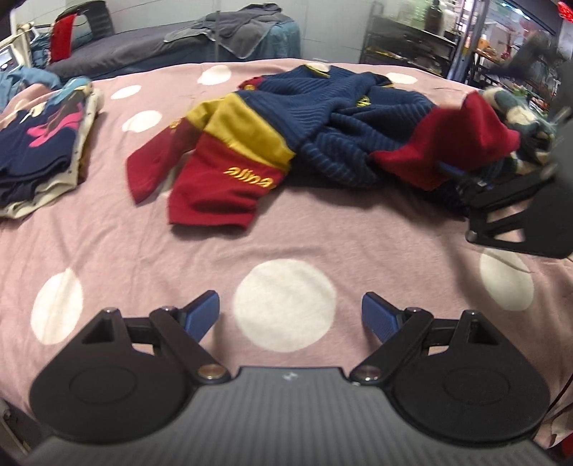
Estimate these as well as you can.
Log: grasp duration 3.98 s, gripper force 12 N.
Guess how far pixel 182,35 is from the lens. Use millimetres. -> 705
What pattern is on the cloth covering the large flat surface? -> Large round dots
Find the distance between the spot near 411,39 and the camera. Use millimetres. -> 728
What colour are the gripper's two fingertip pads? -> Blue
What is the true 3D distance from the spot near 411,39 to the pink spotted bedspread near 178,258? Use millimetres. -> 1066
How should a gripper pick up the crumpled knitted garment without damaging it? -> Pinch a thick fold of the fabric gently and lift slowly so the knit doesn't snag or stretch.
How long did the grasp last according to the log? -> The grasp lasted 3.98 s.
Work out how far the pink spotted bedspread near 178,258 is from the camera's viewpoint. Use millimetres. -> 196
